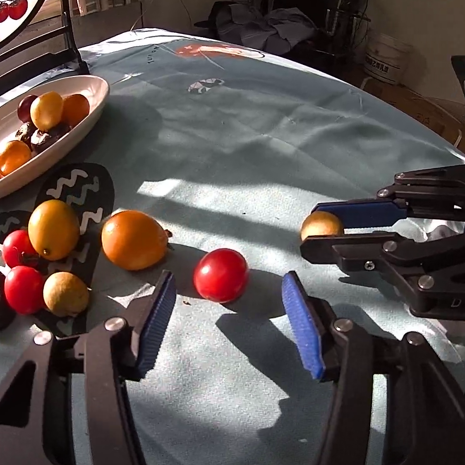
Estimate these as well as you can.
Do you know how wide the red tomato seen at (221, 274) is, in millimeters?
28 millimeters

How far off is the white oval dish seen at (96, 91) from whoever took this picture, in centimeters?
27.7 centimeters

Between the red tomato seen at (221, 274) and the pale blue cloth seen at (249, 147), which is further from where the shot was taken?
the pale blue cloth

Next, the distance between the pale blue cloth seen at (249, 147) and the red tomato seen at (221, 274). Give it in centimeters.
14.1 centimeters

